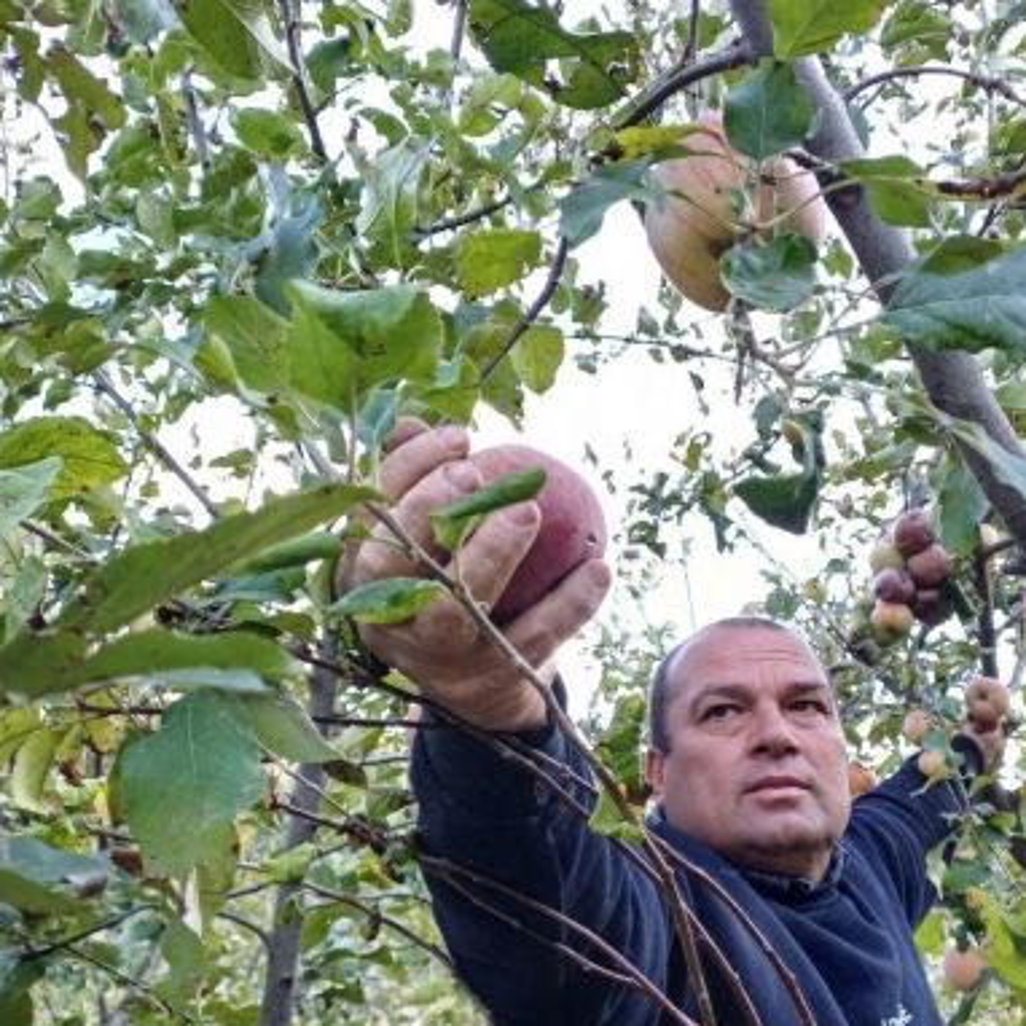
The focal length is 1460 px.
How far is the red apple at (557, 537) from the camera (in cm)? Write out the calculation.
Opposite edges: (505, 442), (505, 626)
True size ≈ 14.8 cm
Apparent size = 626 − 442 = 184 px
Distance from the camera = focal length × true size ÷ apparent size = 1460 × 14.8 ÷ 184 = 117.4 cm
